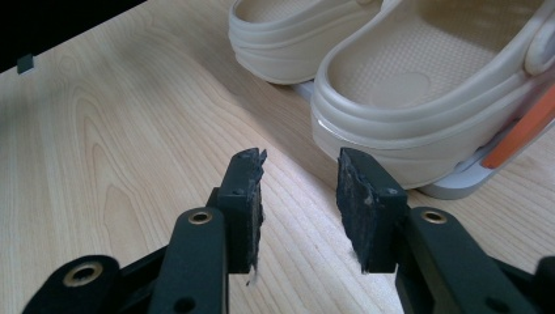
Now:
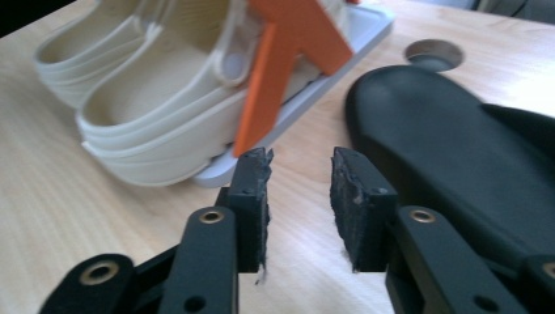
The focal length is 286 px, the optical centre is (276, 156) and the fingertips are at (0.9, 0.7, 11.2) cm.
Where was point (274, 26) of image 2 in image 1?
out of view
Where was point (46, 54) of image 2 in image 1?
[240, 10]
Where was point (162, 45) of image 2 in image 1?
[401, 11]
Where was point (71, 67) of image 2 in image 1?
[278, 29]
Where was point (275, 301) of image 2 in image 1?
out of view
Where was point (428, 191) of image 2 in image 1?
out of view
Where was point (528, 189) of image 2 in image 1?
out of view
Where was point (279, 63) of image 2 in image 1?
out of view
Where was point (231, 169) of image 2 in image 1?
[482, 181]
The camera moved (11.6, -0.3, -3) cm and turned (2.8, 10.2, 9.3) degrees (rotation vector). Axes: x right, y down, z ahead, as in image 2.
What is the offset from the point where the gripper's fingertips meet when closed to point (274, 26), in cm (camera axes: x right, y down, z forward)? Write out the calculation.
Same point in image 1: out of view, so can't triangulate
Depth ≈ 16.6 cm
Right of the camera = (x − centre x) × depth ÷ focal length = (274 − 276) × 16.6 ÷ 286 = -0.1 cm
Down from the camera = (y − centre y) × depth ÷ focal length = (26 − 156) × 16.6 ÷ 286 = -7.5 cm
Offset = (right, down, depth) − fingertips = (-0.1, -7.5, 16.6) − (0.9, 0.7, 11.2) = (-1.0, -8.2, 5.4) cm
Is that point where the fingertips would close? no
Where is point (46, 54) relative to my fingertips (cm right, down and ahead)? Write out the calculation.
Same point in image 1: (240, 10)
Lens distortion: small
Without the rotation = (240, 10) rotated by (-2.8, -10.2, -9.3) degrees = (165, 33)
Disparity in x = 165 − 46 = 119 px
Pixels from centre = 165 − 276 = -111 px
Depth = (focal length × move right − pixels from centre × move ahead) ÷ disparity = (286 × 11.6 − (-111) × (-3)) ÷ 119 = (3317.6 − 333) ÷ 119 = 2984.6 ÷ 119 = 25.1 cm
Right of the camera ≈ -20.5 cm
Down from the camera ≈ -9.1 cm
Offset = (right, down, depth) − fingertips = (-20.5, -9.1, 25.1) − (0.9, 0.7, 11.2) = (-21.4, -9.8, 13.9) cm
Is that point where the fingertips would close? no
